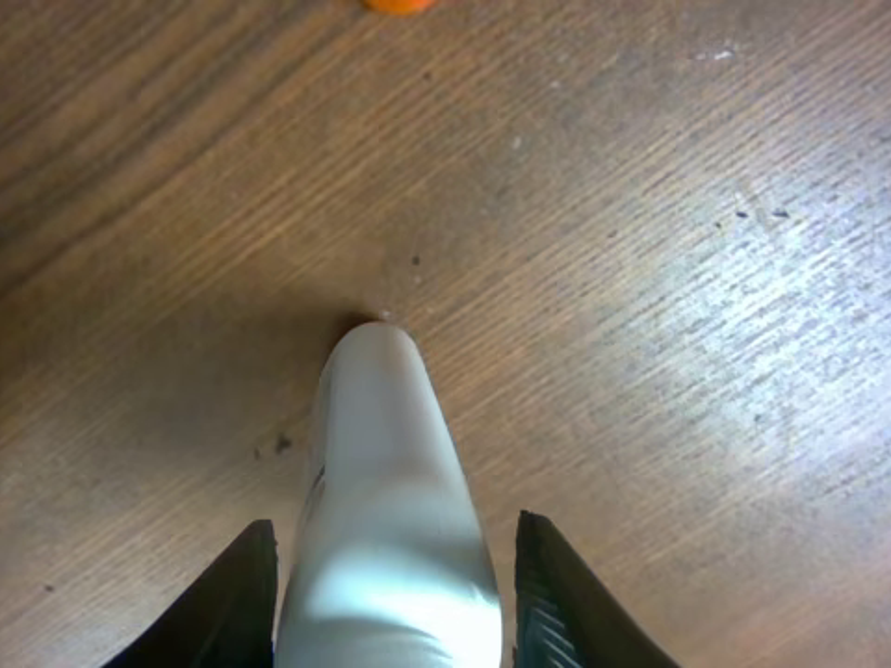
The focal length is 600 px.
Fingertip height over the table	0.077 m
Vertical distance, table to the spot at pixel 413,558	0.090 m
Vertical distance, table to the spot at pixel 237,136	0.000 m
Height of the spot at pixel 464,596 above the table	0.093 m
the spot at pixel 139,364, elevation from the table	0.000 m
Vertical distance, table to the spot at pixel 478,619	0.094 m
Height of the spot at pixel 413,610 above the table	0.094 m
